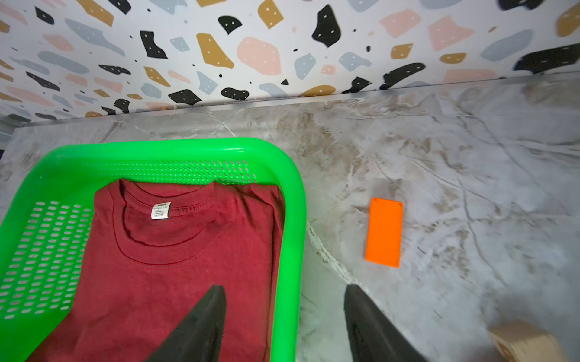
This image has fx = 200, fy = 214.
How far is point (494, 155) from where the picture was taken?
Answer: Roughly 21.7 centimeters.
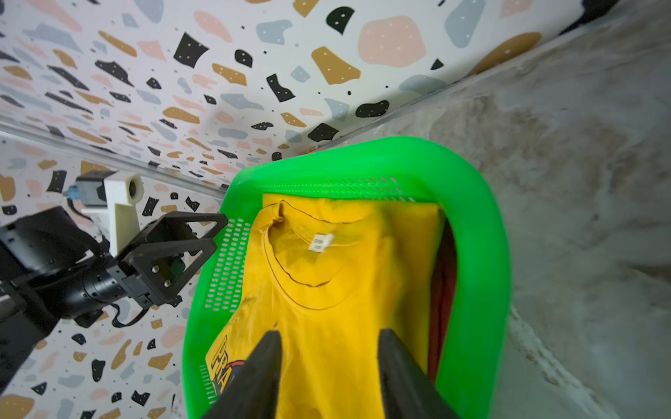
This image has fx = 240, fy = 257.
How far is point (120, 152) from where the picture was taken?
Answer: Roughly 58.9 centimeters.
